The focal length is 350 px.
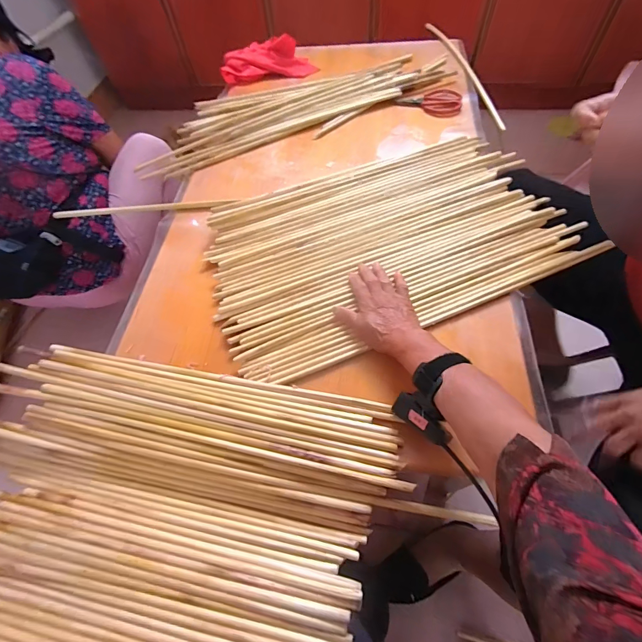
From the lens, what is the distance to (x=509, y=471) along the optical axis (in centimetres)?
27.0

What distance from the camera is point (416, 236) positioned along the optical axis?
57.1 cm

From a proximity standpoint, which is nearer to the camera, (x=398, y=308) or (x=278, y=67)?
(x=398, y=308)

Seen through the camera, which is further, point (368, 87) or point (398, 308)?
point (368, 87)

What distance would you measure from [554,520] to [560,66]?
1.584 metres

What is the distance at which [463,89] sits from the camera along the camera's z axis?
0.772 m

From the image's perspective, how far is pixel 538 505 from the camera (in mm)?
238

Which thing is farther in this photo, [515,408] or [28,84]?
[28,84]

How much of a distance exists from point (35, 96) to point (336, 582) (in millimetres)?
999

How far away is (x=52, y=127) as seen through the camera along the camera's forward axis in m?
0.733

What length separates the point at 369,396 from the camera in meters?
0.454

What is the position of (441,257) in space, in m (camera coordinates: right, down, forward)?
(0.189, -0.099, 0.554)

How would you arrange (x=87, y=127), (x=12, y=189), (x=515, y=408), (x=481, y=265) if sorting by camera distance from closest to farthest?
(x=515, y=408) < (x=481, y=265) < (x=12, y=189) < (x=87, y=127)

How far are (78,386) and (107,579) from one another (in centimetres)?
22.6

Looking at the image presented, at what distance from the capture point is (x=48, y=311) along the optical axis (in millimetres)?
1080

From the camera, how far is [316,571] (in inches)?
14.77

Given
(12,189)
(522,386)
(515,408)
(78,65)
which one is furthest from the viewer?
(78,65)

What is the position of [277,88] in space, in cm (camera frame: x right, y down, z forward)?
(-10.1, -54.0, 82.1)

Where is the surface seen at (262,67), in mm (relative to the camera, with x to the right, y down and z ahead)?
(-141, -614, 856)

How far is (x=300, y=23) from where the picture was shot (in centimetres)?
122.1

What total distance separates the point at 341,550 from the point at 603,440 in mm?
351

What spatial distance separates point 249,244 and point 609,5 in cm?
138.6

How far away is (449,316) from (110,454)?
47.9 centimetres
